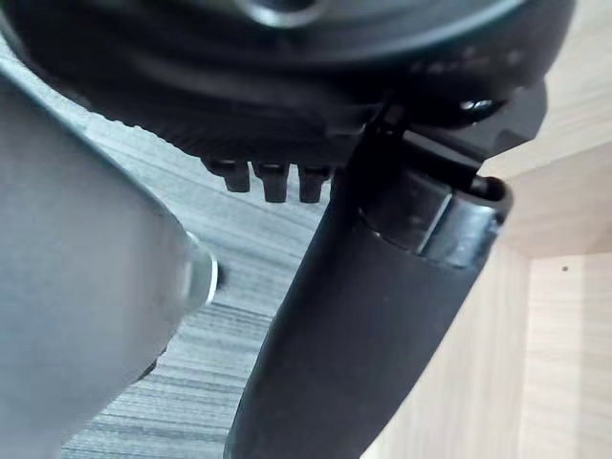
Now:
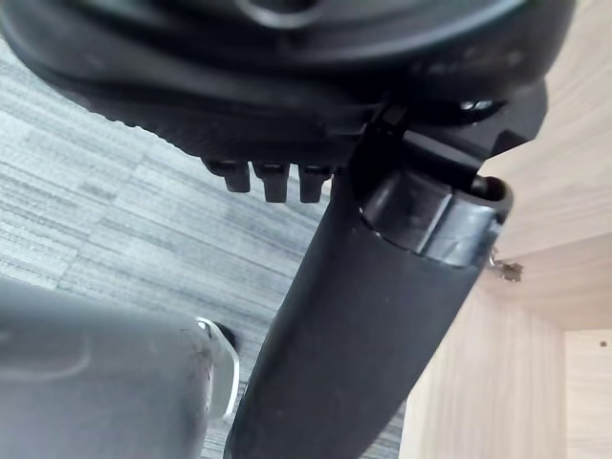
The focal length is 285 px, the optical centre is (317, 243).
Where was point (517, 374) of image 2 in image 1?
[484, 296]
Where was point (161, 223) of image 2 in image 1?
[135, 157]
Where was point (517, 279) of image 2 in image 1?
hidden
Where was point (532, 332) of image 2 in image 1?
[500, 260]
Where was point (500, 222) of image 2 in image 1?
on the gripper
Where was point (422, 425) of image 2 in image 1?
hidden
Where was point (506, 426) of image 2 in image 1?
[471, 340]
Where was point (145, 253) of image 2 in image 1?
hidden
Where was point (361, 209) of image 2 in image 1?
on the gripper
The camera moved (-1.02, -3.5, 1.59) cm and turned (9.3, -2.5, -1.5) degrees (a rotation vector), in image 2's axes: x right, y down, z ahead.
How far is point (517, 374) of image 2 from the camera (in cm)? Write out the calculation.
Match in image 1: (484, 296)
Lens distortion: small
With the camera's turn undone = (484, 296) rotated by (-9.3, 2.5, 1.5) degrees = (507, 353)
Disparity in y = 353 - 374 = -21 px
Pixels from centre = 353 - 243 = 110 px
Depth = (focal length * move down - pixels from centre * move ahead) / disparity = (285 * (-3.5) - 110 * 1.59) / (-21) = (-997.5 - 174.9) / (-21) = -1172.4 / (-21) = 55.8 cm
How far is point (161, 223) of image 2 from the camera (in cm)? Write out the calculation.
Match in image 1: (135, 157)
Lens distortion: small
With the camera's turn undone = (135, 157) rotated by (-9.3, 2.5, 1.5) degrees = (160, 203)
Disparity in y = 203 - 223 = -20 px
Pixels from centre = 203 - 243 = -40 px
Depth = (focal length * move down - pixels from centre * move ahead) / disparity = (285 * (-3.5) - (-40) * 1.59) / (-20) = (-997.5 - (-63.6)) / (-20) = -933.9 / (-20) = 46.7 cm
